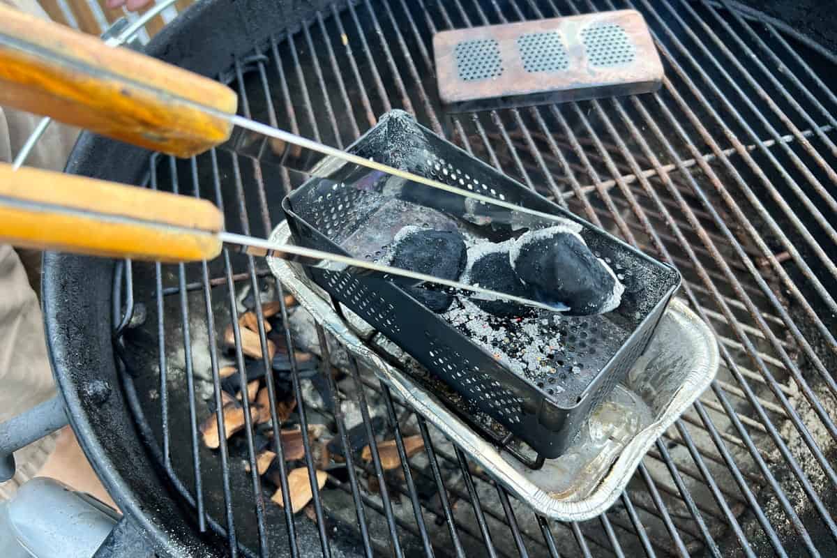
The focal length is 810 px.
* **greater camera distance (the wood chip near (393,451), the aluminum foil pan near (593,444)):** the wood chip
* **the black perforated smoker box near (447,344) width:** 9.5 cm
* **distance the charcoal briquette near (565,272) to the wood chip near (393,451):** 18.0 cm
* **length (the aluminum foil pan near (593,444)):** 20.0 cm
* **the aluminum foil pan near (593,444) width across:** 11.8 cm
